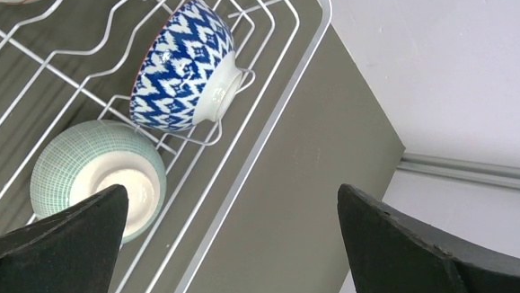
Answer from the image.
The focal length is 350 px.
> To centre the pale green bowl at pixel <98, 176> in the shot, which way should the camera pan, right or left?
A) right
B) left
B
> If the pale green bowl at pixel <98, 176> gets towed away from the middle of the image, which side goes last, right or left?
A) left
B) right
B
